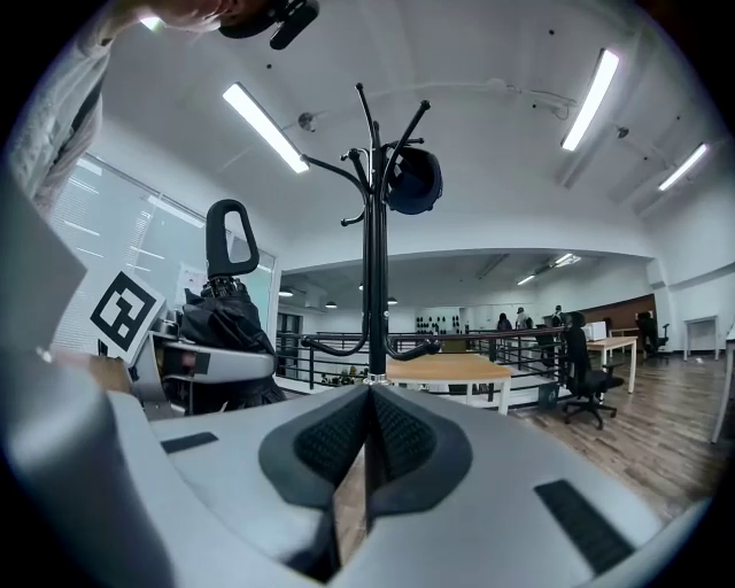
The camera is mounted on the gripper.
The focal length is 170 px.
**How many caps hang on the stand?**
There is one cap hanging on it.

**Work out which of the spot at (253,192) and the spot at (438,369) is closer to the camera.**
the spot at (438,369)

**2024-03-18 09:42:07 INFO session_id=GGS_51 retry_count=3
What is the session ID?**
The session ID is GGS_51.

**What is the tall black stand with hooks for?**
Hanging coats and hats

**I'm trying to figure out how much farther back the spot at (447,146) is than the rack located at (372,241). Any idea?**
~1.37 m

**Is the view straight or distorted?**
Distorted, with a fisheye curve

